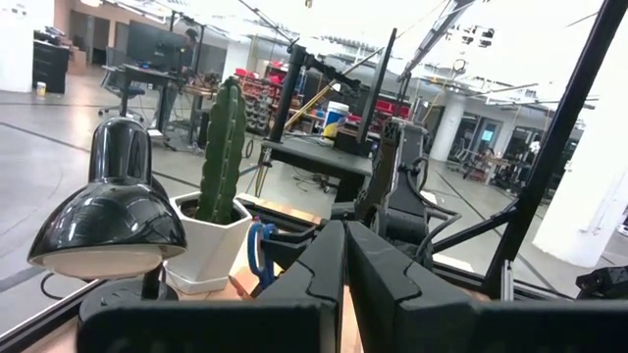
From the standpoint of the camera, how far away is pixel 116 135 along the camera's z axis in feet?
0.962

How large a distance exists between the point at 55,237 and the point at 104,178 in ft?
0.203

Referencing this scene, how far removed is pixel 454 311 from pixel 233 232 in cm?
57.5

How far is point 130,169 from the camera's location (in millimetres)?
299

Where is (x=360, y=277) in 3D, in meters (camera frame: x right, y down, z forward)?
(0.011, 0.026, 0.084)

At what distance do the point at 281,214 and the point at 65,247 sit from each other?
0.812 metres

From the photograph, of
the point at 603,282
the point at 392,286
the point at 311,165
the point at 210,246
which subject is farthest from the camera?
the point at 311,165

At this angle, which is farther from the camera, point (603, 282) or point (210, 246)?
point (603, 282)

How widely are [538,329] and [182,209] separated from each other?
24.78 inches

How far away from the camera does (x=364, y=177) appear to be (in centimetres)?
129.3

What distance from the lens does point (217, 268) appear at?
60.4cm

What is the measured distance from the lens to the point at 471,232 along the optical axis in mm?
875

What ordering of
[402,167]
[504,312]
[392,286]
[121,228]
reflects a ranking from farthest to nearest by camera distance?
[402,167] → [121,228] → [392,286] → [504,312]

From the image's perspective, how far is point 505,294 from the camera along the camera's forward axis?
0.789 m

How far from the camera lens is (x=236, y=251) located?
0.618 m

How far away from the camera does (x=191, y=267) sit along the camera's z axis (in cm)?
58.2

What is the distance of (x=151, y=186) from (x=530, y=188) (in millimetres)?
809

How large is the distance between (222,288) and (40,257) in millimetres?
420

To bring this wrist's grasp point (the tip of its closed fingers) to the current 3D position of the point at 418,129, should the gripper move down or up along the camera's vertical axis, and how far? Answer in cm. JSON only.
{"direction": "up", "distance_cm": 9.1}

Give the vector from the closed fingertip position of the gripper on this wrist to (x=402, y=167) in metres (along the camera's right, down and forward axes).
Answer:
(0.099, -0.036, 0.297)

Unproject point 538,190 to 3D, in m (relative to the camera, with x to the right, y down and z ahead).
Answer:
(0.527, 0.024, 0.751)

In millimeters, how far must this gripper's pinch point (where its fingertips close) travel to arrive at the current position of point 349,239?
18

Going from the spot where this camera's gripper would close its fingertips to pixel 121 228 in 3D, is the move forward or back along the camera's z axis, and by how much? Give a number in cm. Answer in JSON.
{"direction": "forward", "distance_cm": 15.7}

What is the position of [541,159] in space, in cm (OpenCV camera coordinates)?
(51.4, -4.9, 72.3)

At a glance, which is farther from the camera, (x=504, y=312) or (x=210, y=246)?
(x=210, y=246)

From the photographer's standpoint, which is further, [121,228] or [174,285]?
[174,285]

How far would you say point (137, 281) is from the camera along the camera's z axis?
53.7cm
